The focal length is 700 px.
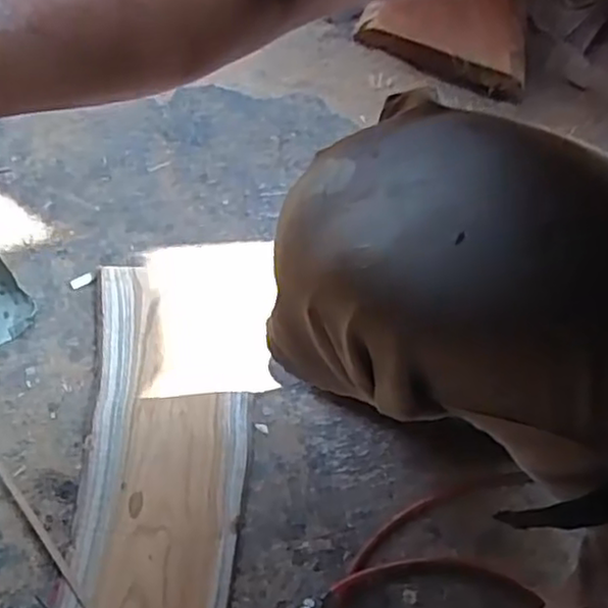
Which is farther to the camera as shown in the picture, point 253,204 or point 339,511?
point 253,204

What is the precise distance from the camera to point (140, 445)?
2.261 ft

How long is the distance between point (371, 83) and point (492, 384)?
770 mm

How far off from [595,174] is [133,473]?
20.06 inches

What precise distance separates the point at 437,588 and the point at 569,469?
11.17 inches

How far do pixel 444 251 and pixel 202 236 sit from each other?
0.556 metres

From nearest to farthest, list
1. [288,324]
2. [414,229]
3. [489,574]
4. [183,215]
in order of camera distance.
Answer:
[414,229], [288,324], [489,574], [183,215]

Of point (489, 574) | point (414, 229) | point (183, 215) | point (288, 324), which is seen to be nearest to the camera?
point (414, 229)

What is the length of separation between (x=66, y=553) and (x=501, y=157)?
1.806 ft

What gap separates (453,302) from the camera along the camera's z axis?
28.4 cm

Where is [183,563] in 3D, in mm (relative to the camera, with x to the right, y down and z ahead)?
(-116, 251, 642)

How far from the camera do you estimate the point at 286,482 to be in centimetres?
68.7

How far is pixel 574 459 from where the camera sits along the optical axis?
422 mm

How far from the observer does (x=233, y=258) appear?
31.15 inches

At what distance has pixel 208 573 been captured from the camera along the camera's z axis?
2.107 feet

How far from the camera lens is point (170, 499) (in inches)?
26.26

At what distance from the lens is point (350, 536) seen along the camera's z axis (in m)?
0.670

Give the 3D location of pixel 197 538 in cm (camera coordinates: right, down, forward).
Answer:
(-10.3, 22.9, 65.4)

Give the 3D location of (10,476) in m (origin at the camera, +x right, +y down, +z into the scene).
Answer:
(-0.301, 0.177, 0.671)

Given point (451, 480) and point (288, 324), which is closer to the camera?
point (288, 324)

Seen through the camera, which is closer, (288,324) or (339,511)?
(288,324)

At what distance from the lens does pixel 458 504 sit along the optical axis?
0.687 m

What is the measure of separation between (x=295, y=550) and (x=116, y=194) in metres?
0.456
